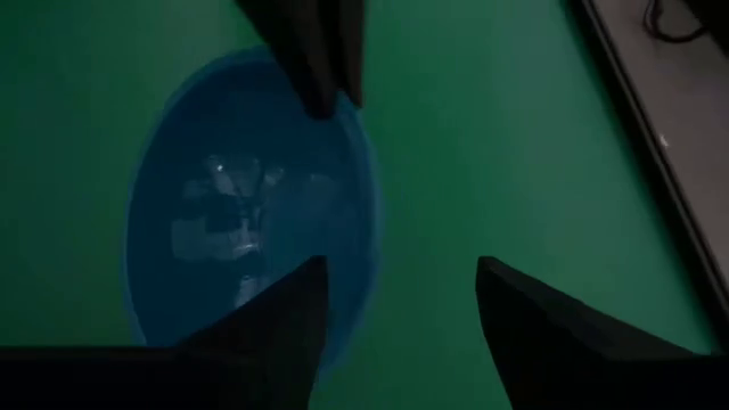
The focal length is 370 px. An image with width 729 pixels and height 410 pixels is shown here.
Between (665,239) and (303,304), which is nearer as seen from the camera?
(303,304)

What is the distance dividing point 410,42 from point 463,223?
201mm

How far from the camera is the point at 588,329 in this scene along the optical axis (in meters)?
0.064

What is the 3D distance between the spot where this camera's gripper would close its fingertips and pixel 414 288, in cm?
21.2

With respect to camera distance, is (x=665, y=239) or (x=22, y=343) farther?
(x=665, y=239)

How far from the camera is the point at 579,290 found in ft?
1.128

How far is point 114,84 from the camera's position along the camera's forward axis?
1.021ft

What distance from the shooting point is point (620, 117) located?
1.380 feet

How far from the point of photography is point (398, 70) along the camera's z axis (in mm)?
378

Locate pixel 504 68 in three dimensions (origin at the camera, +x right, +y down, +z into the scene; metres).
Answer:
(0.155, -0.153, 0.408)

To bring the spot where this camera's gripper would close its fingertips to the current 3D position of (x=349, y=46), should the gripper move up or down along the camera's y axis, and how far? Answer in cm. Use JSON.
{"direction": "up", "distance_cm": 7.5}

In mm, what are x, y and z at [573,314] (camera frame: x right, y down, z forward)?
(40, 21, 70)

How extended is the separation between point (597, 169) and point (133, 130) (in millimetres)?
449

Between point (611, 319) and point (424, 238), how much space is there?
0.260 m

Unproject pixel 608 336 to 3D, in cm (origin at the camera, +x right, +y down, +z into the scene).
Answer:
(4.2, 2.2, 6.2)

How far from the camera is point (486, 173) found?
36.2 centimetres

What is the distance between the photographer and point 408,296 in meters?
0.309

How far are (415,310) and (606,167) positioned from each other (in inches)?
10.55

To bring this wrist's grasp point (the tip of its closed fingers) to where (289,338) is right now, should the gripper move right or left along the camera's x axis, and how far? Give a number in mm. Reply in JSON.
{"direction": "left", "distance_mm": 25}

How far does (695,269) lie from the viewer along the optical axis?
14.49 inches

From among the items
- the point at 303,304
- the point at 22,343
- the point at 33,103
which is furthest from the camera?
the point at 33,103

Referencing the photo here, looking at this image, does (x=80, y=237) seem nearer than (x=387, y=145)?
Yes

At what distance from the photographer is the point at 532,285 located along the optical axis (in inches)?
3.32

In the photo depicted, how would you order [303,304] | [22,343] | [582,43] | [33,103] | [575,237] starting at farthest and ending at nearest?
[582,43]
[575,237]
[33,103]
[22,343]
[303,304]

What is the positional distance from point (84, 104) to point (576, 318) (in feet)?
1.217

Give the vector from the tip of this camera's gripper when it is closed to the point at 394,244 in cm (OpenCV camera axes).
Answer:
(1.6, 1.4, 21.2)

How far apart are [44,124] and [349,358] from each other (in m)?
0.302
